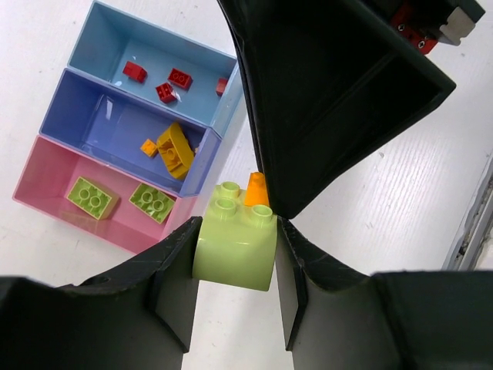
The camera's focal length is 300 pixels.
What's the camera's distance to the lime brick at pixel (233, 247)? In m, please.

Approx. 0.117 m.

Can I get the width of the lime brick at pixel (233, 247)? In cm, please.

Approx. 3.0 cm.

